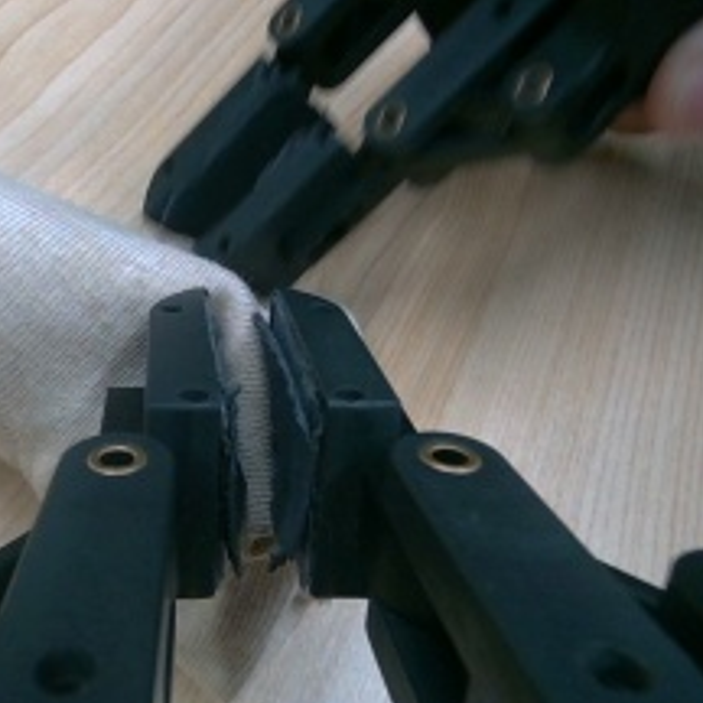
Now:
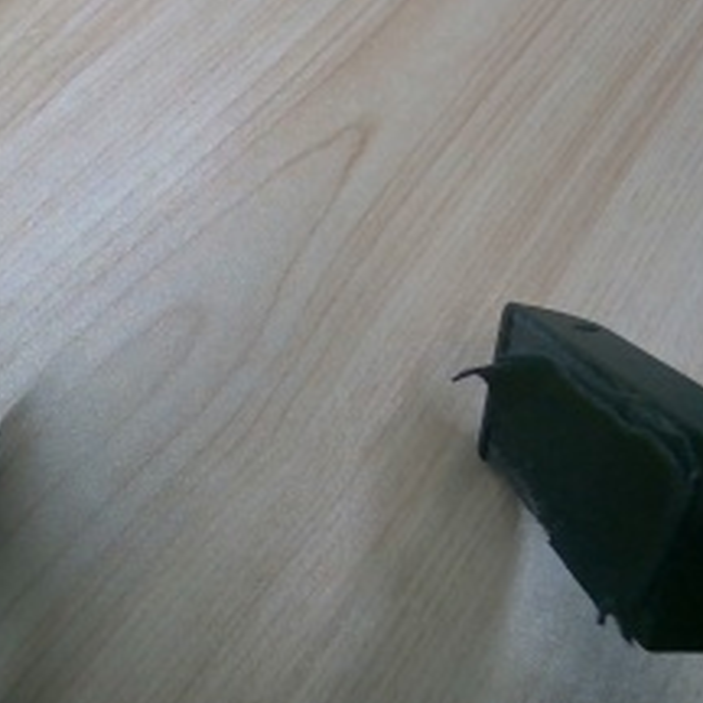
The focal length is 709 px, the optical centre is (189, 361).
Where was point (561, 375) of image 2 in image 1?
on the gripper
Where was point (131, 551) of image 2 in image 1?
out of view
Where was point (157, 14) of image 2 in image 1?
out of view
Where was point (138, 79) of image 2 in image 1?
out of view
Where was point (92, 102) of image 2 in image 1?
out of view
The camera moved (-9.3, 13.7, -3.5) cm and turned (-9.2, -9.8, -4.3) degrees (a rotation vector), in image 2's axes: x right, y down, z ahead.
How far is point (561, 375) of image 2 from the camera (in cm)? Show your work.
Match in image 1: it moves with the camera, so can't triangulate
Depth by eye ≈ 8.0 cm
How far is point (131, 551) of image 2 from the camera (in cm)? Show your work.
Match in image 1: out of view, so can't triangulate
Depth by eye ≈ 9.8 cm
